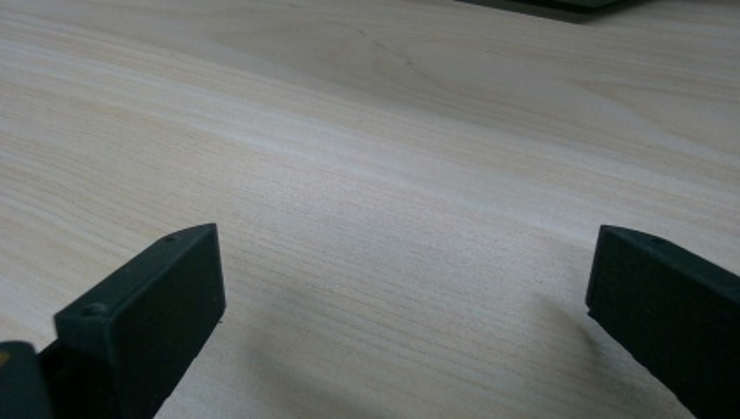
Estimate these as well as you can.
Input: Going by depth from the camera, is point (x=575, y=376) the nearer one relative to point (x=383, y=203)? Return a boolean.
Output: true
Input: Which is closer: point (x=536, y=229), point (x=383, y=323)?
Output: point (x=383, y=323)
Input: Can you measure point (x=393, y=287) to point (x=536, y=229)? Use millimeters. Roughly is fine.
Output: 70mm
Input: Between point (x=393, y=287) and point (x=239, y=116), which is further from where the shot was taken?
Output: point (x=239, y=116)
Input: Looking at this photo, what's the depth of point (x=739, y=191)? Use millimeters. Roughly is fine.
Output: 178mm
